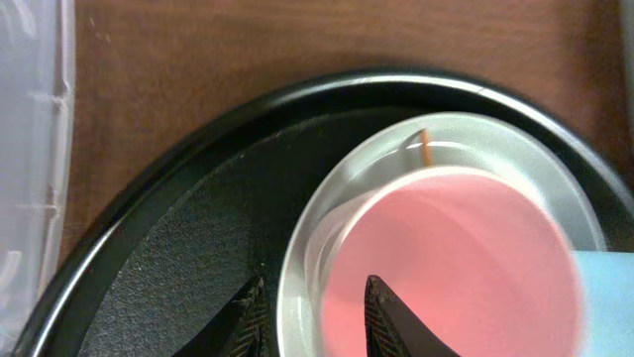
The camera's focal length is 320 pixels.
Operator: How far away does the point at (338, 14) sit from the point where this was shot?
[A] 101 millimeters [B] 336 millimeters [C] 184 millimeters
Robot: C
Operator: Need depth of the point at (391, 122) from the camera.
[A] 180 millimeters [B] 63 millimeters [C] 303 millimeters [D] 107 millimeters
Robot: A
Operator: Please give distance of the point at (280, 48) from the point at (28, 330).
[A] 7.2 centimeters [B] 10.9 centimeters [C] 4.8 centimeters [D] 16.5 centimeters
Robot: D
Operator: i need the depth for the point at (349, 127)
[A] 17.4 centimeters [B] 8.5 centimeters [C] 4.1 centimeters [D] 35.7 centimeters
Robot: A
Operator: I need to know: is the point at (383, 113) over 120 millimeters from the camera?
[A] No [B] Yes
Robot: B
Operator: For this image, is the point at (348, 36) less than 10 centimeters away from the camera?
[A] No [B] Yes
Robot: A
